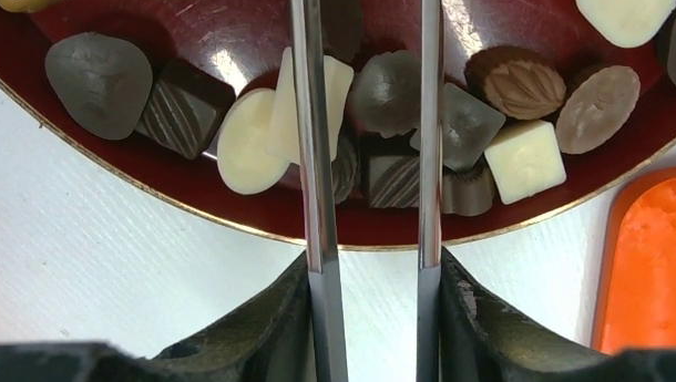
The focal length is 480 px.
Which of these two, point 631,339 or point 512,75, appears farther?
point 631,339

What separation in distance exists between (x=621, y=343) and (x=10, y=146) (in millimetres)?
297

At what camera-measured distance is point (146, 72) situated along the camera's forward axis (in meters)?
0.160

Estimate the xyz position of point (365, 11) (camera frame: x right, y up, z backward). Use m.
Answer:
(0.010, 0.062, -0.165)

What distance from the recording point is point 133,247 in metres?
0.215

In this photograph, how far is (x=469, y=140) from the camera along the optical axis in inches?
6.77

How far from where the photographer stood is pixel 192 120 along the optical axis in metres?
0.170

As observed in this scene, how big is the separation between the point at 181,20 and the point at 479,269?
0.164 meters

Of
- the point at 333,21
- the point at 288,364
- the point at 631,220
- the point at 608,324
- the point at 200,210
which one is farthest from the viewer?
the point at 608,324

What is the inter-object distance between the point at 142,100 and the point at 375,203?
0.089m

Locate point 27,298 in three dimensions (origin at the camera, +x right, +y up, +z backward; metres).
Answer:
(-0.138, -0.048, -0.226)

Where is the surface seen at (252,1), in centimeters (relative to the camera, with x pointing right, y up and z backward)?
(-2.9, 6.4, -16.5)

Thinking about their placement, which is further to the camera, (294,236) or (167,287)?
(167,287)

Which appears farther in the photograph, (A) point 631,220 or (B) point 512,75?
(A) point 631,220

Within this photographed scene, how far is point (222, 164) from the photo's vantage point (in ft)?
0.569

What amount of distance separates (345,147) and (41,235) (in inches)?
5.36

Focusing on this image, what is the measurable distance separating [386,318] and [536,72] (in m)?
0.136

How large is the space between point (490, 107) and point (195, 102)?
102 mm

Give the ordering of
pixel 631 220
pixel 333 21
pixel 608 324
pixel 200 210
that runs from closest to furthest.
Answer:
pixel 333 21 → pixel 200 210 → pixel 631 220 → pixel 608 324

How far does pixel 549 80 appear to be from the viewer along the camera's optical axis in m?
0.165

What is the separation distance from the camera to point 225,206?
180mm

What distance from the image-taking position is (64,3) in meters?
0.166

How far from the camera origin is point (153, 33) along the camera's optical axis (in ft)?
0.556
